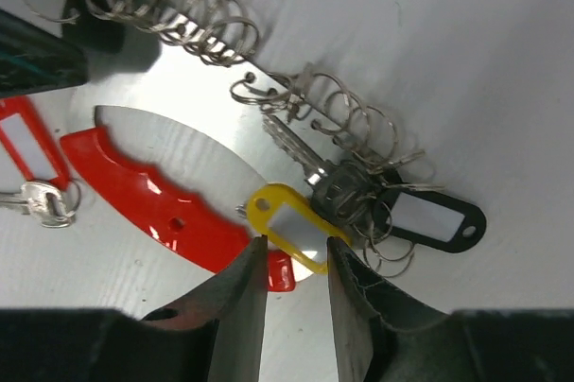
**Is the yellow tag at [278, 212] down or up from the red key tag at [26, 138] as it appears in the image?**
Down.

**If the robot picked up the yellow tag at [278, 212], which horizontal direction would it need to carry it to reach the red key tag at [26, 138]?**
Left.

